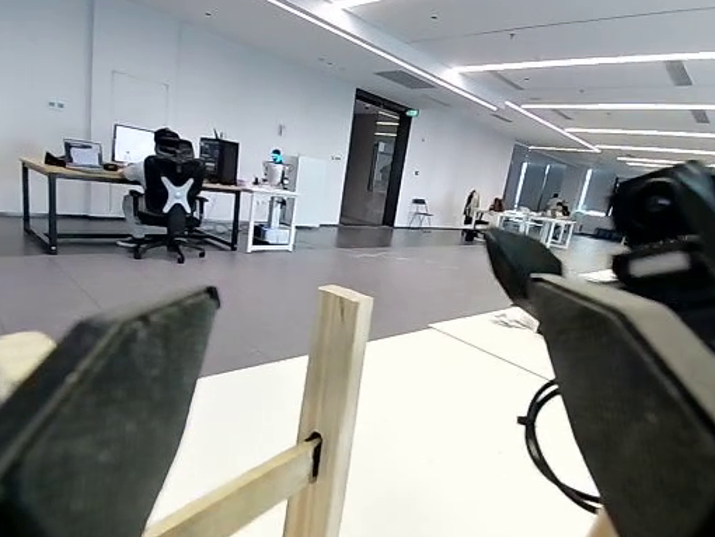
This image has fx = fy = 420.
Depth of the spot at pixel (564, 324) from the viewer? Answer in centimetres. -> 8.3
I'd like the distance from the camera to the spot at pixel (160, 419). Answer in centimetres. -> 7.3
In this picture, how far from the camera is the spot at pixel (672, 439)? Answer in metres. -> 0.056
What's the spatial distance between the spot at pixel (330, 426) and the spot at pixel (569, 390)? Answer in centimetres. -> 14.4
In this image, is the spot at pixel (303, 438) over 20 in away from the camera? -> no
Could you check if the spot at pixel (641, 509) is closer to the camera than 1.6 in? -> no
